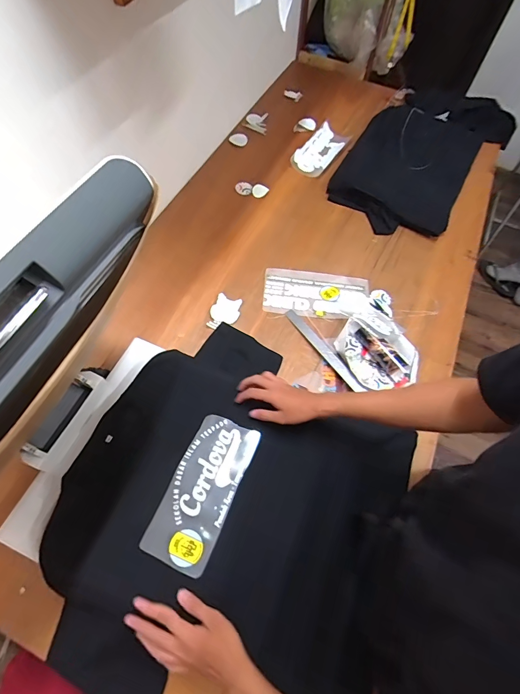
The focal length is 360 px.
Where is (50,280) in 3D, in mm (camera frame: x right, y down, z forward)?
(-175, -55, 297)

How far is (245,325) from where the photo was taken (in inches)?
35.07

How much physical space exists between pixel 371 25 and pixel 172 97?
2.808ft

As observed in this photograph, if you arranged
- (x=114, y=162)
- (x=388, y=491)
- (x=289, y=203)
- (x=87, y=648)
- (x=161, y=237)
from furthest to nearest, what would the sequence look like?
(x=289, y=203) → (x=161, y=237) → (x=388, y=491) → (x=87, y=648) → (x=114, y=162)

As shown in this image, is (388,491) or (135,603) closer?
(135,603)

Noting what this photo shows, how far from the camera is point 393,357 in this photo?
0.82 m

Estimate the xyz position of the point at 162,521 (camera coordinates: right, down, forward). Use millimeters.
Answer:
(-161, 288, 589)

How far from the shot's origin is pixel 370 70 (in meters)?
1.50

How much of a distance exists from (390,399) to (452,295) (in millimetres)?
631

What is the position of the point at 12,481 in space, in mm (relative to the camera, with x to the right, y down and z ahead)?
(-491, 267, 706)

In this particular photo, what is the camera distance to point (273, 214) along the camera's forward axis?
1.14 metres

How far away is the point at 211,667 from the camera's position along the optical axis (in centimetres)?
46.9

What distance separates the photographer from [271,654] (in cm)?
60.4

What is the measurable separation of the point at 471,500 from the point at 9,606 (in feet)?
2.45

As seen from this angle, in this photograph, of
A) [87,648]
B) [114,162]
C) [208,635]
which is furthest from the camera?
[87,648]

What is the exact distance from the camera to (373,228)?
43.30 inches

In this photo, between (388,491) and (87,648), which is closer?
(87,648)

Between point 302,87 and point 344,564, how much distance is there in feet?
5.26

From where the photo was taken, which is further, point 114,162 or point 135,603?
point 135,603

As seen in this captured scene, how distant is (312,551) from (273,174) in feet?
3.77

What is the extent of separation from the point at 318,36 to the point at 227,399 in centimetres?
160.4

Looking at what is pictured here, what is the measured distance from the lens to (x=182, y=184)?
4.318 feet

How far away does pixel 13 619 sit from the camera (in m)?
0.60
